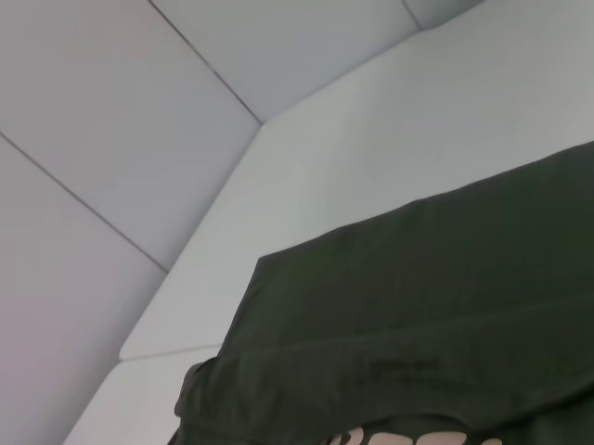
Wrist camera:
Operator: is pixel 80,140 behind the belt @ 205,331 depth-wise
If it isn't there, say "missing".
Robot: missing
Operator: Estimate the depth separation of pixel 186,97 relative to the shirt @ 418,307. Reply in plain English. If it isn't there, say "missing".
Robot: Roughly 57 centimeters.
